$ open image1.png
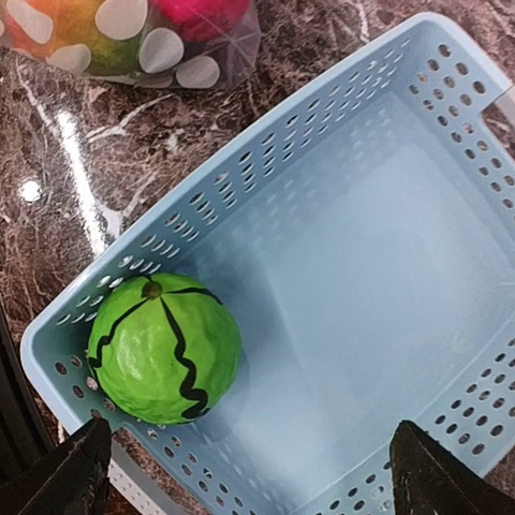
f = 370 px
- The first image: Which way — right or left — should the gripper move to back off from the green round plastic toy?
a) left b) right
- b
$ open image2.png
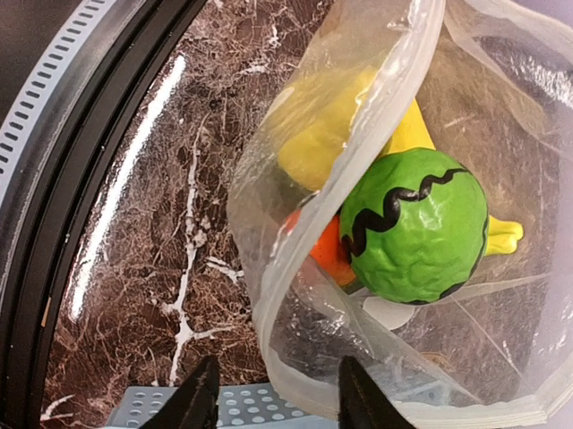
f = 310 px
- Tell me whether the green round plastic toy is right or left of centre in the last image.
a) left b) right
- b
